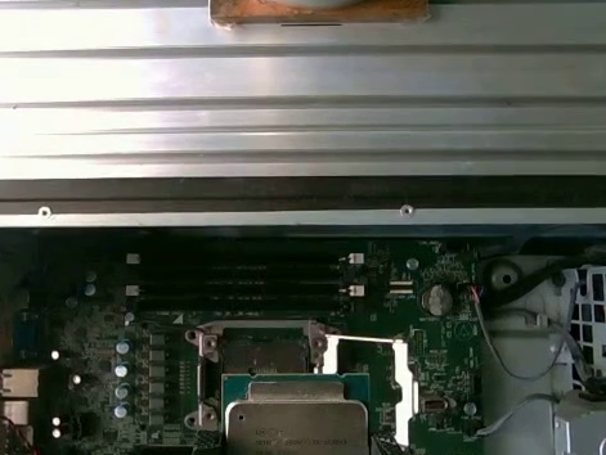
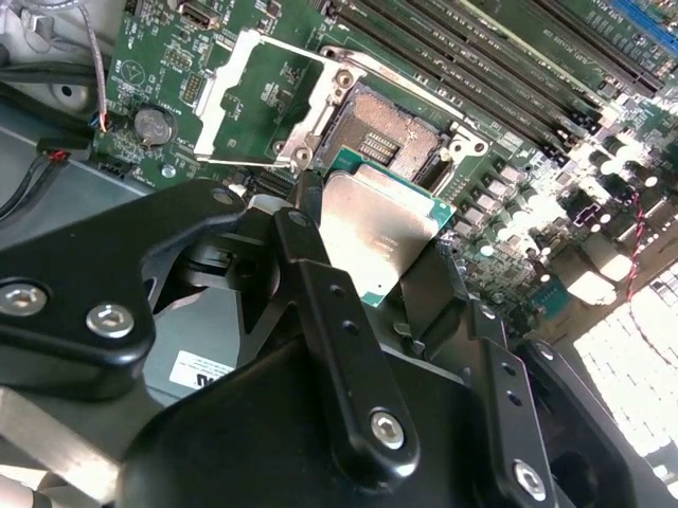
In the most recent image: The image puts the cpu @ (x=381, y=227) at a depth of 0.147 metres.
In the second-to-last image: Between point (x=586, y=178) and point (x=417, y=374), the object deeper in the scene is point (x=417, y=374).
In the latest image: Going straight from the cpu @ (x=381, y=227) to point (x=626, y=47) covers 0.161 metres.
